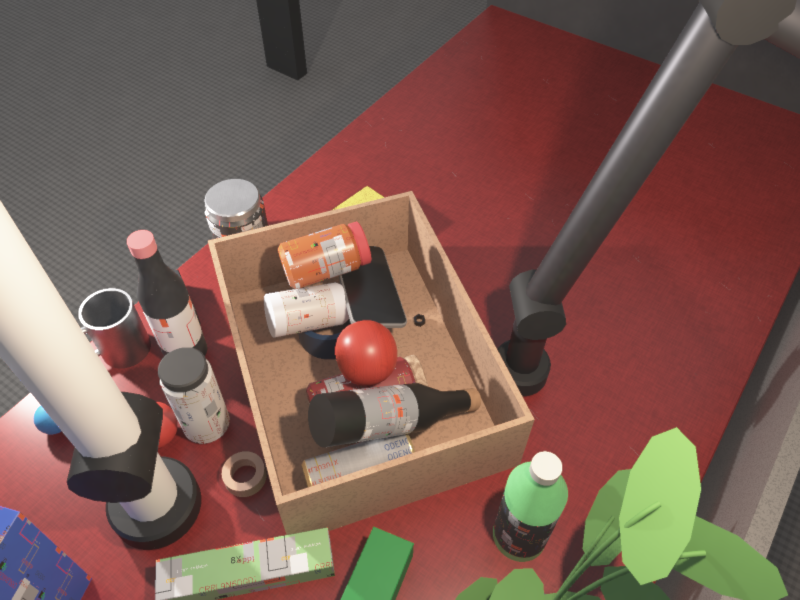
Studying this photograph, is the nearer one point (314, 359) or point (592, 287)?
point (314, 359)

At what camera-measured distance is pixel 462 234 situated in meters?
1.146

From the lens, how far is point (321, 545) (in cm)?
79.6

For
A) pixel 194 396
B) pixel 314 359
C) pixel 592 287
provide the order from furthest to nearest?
pixel 592 287 → pixel 314 359 → pixel 194 396

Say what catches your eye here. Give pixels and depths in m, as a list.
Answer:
- bottle (164, 298): 0.869 m

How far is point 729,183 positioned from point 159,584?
1082 mm

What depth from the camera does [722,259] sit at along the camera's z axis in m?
1.116

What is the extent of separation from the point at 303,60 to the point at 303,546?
2370 mm

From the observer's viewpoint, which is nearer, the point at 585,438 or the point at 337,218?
the point at 585,438

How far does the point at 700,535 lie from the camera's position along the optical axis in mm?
472

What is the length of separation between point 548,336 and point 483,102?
26.10 inches

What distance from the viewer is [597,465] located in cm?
89.7

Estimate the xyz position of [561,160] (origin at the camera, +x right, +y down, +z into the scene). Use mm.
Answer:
(289, -250, 1260)

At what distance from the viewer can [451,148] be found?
127.8 centimetres

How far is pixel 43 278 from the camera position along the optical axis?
52.7cm

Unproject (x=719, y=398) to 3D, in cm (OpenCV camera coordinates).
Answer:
(43.5, 13.4, 95.9)

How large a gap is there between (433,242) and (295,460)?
344 millimetres

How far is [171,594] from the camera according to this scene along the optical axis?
762mm
